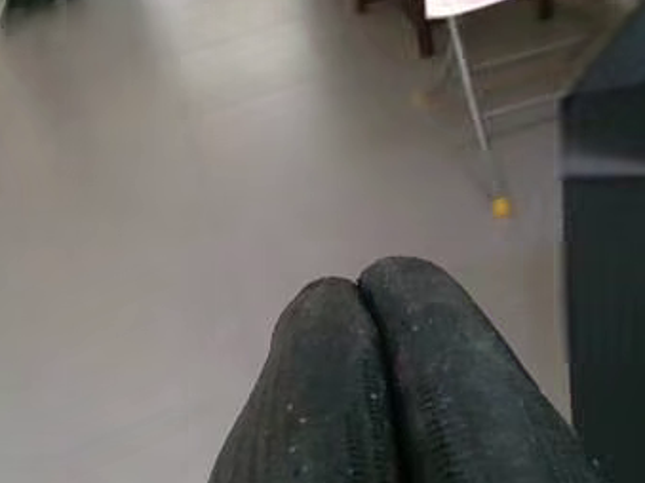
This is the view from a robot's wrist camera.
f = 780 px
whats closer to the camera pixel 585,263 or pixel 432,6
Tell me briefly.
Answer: Pixel 585,263, it seems.
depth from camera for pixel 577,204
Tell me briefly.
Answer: 0.575 meters.
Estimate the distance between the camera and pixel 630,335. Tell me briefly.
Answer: 0.630 meters.
